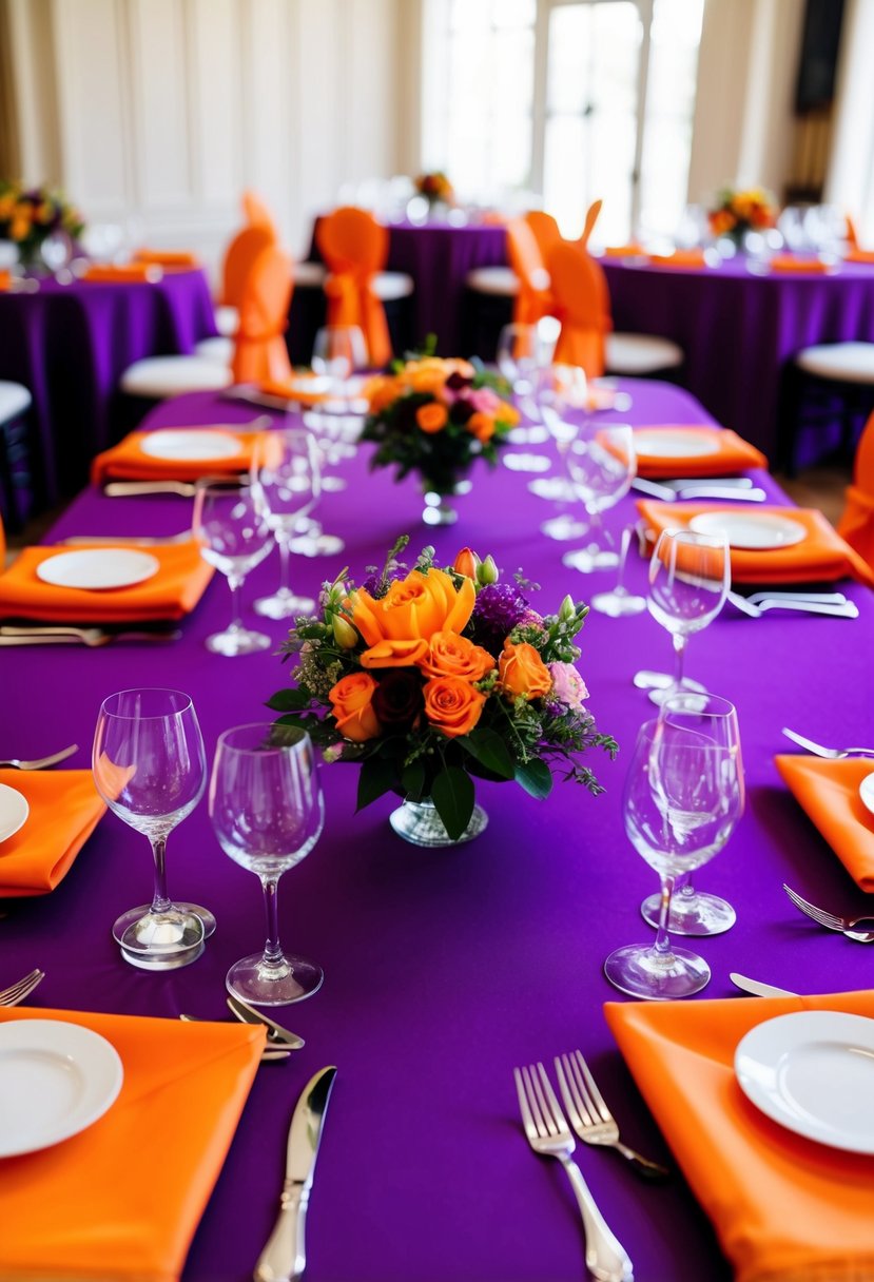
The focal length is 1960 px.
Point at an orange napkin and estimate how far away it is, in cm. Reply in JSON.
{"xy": [182, 468], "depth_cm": 254.7}
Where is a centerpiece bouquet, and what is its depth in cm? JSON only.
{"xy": [441, 688], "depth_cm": 146.9}
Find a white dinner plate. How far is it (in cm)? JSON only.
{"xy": [97, 568], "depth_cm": 210.2}
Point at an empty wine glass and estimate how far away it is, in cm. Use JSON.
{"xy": [676, 841], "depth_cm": 141.0}
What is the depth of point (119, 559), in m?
2.130
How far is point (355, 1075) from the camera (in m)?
1.359
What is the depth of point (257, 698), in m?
1.841
